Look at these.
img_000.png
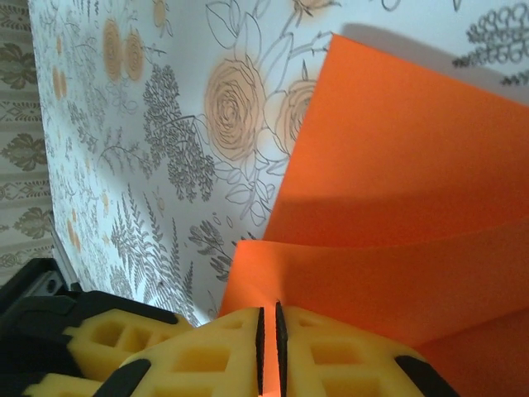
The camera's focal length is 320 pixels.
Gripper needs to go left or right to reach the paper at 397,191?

right

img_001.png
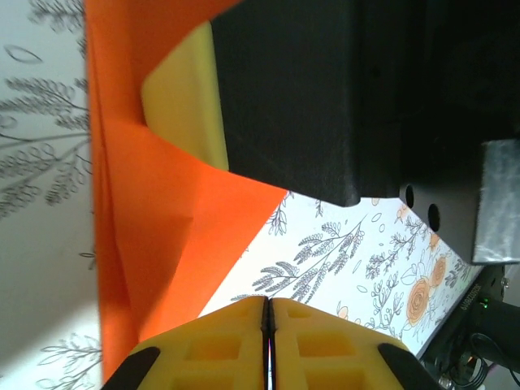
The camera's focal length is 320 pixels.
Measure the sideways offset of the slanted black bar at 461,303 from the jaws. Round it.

21 cm right

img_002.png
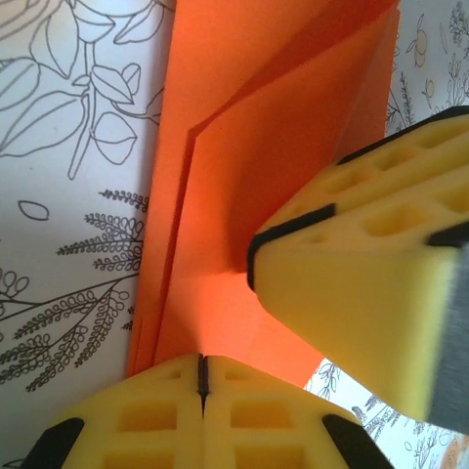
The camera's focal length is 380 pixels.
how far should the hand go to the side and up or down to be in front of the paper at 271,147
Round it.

2 cm right, then 5 cm up

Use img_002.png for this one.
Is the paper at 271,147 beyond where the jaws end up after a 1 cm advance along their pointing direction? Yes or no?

yes

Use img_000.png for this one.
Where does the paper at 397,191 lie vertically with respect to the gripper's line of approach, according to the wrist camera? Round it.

4 cm up

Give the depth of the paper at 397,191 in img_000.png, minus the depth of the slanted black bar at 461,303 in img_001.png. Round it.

-25 cm

